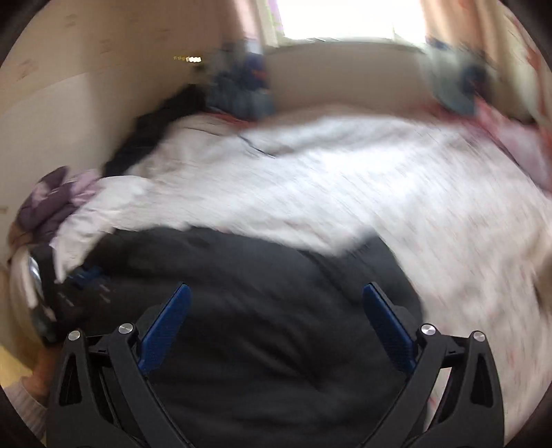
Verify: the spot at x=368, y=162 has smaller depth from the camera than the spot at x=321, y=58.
yes
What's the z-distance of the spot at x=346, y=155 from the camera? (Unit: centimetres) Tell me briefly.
Roughly 66 centimeters.
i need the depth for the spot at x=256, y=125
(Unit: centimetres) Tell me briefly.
Close to 107 centimeters.
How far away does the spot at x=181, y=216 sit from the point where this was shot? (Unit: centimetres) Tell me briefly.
I'd say 53 centimeters.
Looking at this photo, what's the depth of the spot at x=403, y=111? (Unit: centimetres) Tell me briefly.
Around 89 centimeters.
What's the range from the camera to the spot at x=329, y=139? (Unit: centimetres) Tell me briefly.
Depth: 76 centimeters.
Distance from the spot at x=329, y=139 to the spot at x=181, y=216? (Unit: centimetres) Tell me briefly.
My estimate is 60 centimeters.
